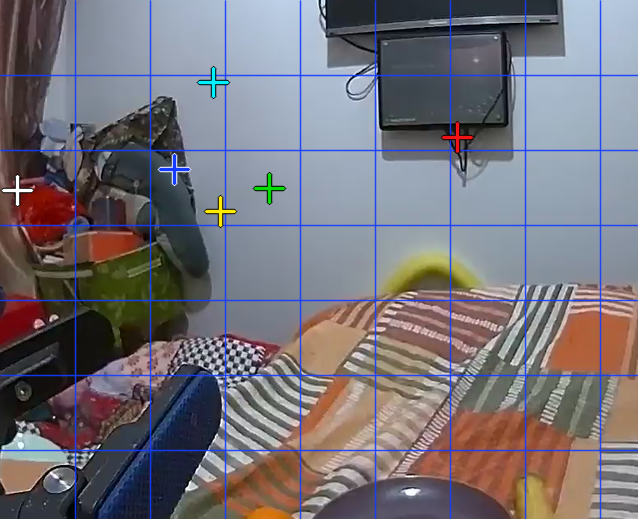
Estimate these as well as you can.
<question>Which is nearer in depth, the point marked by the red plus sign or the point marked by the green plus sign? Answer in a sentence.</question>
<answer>The nearer to the camera, of the point marked by the red plus sign and the point marked by the green plus sign, is the point marked by the red plus sign.</answer>
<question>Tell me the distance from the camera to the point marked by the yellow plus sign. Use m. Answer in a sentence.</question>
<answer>From the viewpoint of this photo, the point marked by the yellow plus sign is 1.88 m away.</answer>
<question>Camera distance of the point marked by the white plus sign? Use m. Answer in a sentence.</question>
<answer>The camera sees the point marked by the white plus sign at a depth of 1.80 m.</answer>
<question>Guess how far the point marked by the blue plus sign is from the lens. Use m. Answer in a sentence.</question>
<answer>Relative to the camera, the point marked by the blue plus sign sits at a depth of 1.84 m.</answer>
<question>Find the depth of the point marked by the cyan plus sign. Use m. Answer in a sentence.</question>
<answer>The point marked by the cyan plus sign sits 1.78 m from the camera.</answer>
